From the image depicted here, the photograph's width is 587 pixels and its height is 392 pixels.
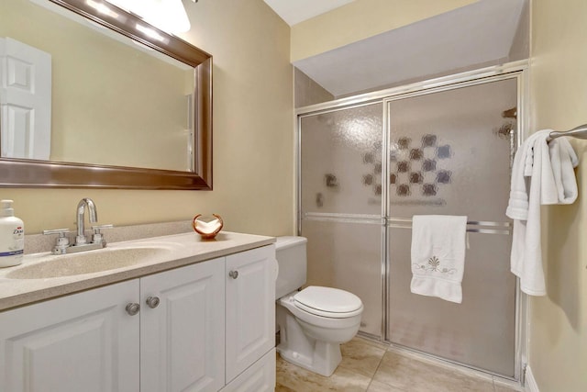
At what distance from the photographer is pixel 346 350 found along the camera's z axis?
186cm

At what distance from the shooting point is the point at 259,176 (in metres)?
1.92

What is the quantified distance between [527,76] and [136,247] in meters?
2.22

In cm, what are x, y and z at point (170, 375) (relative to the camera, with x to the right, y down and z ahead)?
(-40, 58, 82)

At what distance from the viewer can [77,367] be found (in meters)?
0.64

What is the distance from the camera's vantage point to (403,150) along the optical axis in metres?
1.83

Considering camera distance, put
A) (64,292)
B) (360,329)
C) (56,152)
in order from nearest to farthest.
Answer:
(64,292) → (56,152) → (360,329)

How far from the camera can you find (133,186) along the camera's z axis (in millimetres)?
1179

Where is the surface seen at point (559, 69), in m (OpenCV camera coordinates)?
(1.09, -0.52, 1.05)

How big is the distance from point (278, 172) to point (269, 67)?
0.82 m

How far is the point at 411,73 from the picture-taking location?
2.42 m

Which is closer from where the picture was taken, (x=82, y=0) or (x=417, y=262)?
(x=82, y=0)

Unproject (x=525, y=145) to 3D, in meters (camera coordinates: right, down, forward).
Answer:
(1.00, -0.22, 1.11)

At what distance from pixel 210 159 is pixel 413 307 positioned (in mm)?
1704

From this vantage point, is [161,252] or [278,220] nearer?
[161,252]

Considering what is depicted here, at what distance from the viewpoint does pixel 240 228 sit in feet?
5.75

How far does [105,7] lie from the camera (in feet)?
3.61

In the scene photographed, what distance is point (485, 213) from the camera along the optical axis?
159 cm

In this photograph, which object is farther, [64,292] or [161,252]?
[161,252]

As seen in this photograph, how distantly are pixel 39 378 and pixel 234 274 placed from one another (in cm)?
57

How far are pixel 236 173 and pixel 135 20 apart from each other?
92 centimetres

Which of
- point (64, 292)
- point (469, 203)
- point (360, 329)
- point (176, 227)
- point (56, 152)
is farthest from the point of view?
point (360, 329)

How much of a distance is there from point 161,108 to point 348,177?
1392 millimetres
